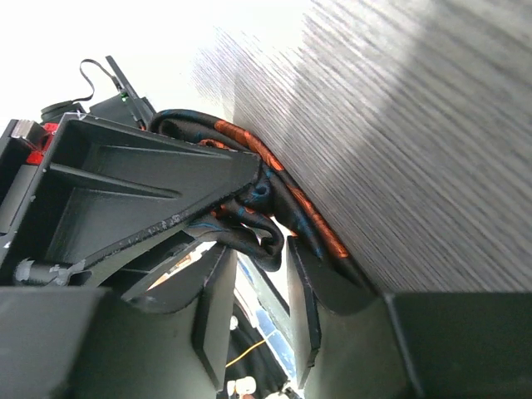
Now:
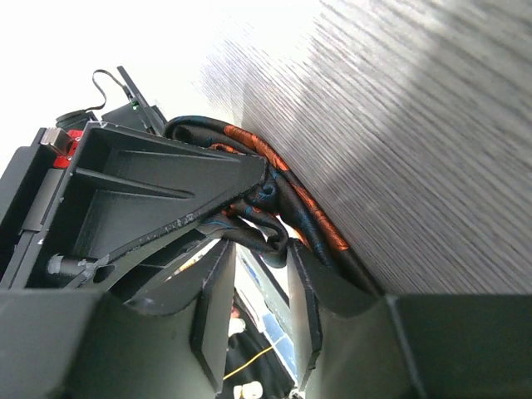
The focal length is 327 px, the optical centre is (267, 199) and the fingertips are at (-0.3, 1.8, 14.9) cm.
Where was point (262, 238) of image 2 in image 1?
[255, 241]
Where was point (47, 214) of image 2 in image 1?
[16, 215]
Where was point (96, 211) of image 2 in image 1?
[73, 211]
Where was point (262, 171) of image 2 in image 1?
[255, 169]
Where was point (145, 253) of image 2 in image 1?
[125, 257]
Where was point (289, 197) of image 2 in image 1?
[285, 198]
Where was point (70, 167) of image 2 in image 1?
[43, 163]
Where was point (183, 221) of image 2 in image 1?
[168, 223]
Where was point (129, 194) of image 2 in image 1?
[110, 193]
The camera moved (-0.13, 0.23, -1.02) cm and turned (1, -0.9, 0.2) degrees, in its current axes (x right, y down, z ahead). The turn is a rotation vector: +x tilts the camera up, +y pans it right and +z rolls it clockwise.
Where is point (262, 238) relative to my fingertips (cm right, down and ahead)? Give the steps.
In image 1: (255, 241)
Lens distortion: small
Without the rotation = (255, 241) rotated by (-1, 0.9, -0.2) degrees = (260, 247)
Parallax in y = 247 - 238 = 9 px, too small to triangulate
Depth ≈ 13.7 cm
Right of the camera = (x - centre x) * depth / focal length = (262 - 267) * 13.7 / 327 = -0.2 cm
Down from the camera = (y - centre y) * depth / focal length = (238 - 199) * 13.7 / 327 = 1.6 cm
From the fingertips = (right, down, depth) - fingertips = (-0.2, 1.6, 13.7) - (-0.3, 1.8, 14.9) = (0.1, -0.2, -1.2) cm
Would closing now pinch that exact spot? maybe
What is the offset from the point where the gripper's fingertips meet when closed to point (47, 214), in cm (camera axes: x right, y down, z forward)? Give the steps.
In image 1: (16, 215)
Lens distortion: small
Without the rotation = (16, 215) rotated by (-1, 0.9, -0.2) degrees = (24, 221)
Parallax in x = 24 - 47 = -23 px
Pixels from centre = 24 - 267 = -243 px
Depth = (focal length * move right - pixels from centre * move ahead) / parallax = (327 * (-0.13) - (-243) * (-1.02)) / (-23) = (-42.51 - 247.86) / (-23) = -290.37 / (-23) = 12.6 cm
Right of the camera = (x - centre x) * depth / focal length = (47 - 267) * 12.6 / 327 = -8.5 cm
Down from the camera = (y - centre y) * depth / focal length = (214 - 199) * 12.6 / 327 = 0.6 cm
From the fingertips = (right, down, depth) - fingertips = (-8.5, 0.6, 12.6) - (-0.3, 1.8, 14.9) = (-8.2, -1.2, -2.3) cm
Would closing now pinch that exact spot? no
